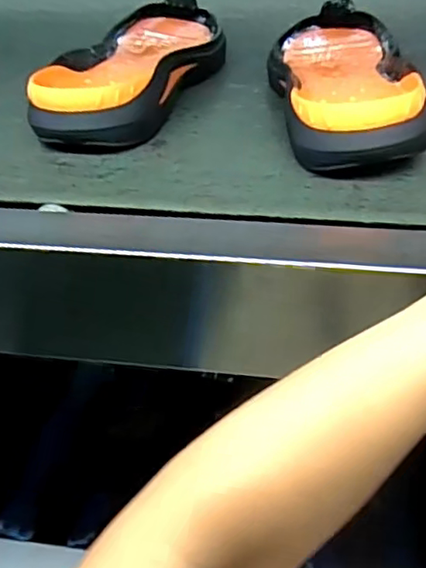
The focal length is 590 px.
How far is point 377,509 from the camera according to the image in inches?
26.12

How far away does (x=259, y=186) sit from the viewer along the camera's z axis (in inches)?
15.84

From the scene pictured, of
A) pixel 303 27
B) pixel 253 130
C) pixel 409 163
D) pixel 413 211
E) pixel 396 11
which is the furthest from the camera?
pixel 396 11

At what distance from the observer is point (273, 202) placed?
0.386m

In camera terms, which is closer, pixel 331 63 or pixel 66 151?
pixel 66 151

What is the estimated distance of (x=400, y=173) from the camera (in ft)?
1.350

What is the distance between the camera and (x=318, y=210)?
37.9cm

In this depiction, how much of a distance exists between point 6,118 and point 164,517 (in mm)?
420

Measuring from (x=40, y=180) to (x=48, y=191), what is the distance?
0.060 feet

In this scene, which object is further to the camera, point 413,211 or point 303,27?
point 303,27

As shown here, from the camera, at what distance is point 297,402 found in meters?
0.237

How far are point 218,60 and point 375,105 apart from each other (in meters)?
0.259

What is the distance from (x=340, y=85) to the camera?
0.475 metres

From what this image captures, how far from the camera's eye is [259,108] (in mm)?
520

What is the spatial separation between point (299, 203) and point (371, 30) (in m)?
0.291

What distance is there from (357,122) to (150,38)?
31.3 centimetres

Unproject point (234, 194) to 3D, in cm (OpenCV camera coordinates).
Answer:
(1.5, -5.8, 39.7)

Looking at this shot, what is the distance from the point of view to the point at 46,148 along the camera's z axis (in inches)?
18.38

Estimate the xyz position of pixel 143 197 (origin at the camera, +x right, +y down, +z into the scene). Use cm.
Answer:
(-4.5, -5.6, 40.3)

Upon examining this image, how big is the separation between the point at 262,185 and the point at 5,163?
198mm

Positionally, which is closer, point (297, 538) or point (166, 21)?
point (297, 538)

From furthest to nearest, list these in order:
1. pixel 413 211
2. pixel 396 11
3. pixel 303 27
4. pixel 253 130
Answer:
pixel 396 11 → pixel 303 27 → pixel 253 130 → pixel 413 211

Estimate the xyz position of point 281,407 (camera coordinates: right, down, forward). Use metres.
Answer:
(0.029, 0.051, 0.236)
